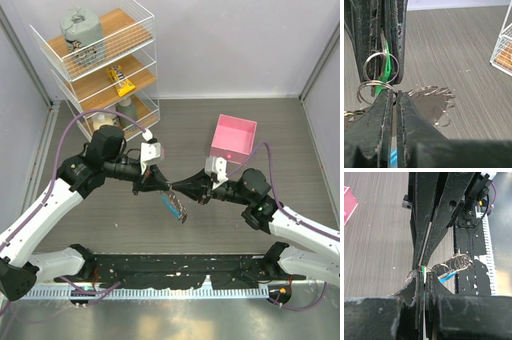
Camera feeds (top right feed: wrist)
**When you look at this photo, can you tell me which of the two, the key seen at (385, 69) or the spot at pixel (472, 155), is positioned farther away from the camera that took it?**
The key seen at (385, 69).

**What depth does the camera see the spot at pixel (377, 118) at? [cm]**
Approx. 10.1 cm.

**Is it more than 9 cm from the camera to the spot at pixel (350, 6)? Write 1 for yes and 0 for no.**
1

